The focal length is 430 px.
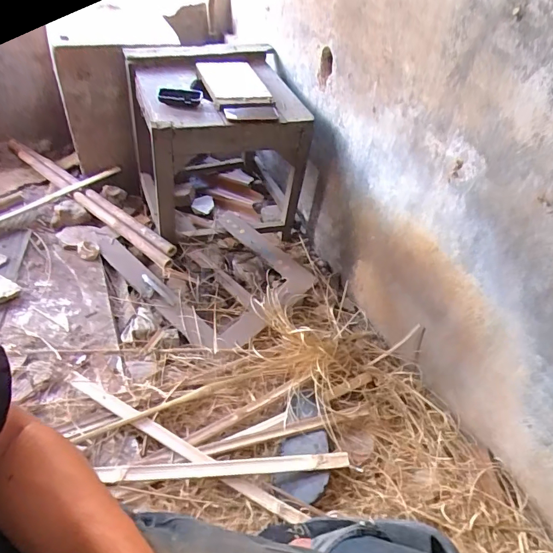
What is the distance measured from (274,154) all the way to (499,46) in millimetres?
976

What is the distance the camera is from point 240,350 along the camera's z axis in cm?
106.2

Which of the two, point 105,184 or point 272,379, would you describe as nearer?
point 272,379

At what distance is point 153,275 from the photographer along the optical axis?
1.22 meters

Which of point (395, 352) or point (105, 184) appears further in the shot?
point (105, 184)

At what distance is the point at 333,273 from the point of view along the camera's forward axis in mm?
1271

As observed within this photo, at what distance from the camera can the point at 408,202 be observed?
0.92 meters

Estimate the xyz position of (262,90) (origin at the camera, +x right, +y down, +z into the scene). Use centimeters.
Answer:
(-4.5, -57.8, 132.5)

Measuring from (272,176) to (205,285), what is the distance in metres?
0.54

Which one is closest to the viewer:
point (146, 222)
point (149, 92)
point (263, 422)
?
point (263, 422)

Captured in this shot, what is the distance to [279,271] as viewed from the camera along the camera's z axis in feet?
4.09

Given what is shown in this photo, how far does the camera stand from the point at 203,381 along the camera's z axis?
0.98 meters

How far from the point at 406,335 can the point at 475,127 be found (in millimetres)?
498

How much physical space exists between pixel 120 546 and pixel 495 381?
726 mm

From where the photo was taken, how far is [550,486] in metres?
0.76

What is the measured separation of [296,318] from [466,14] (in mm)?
780

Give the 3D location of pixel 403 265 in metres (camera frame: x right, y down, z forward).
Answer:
(0.299, -0.026, 1.000)

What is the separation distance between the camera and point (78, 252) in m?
1.26

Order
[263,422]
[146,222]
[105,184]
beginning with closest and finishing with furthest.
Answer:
[263,422]
[146,222]
[105,184]

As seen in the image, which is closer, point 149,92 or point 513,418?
point 513,418

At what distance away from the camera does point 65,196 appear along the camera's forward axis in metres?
1.41

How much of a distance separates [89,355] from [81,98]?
2.945ft

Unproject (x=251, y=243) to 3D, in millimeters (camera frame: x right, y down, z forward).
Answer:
(-76, -100, 1306)
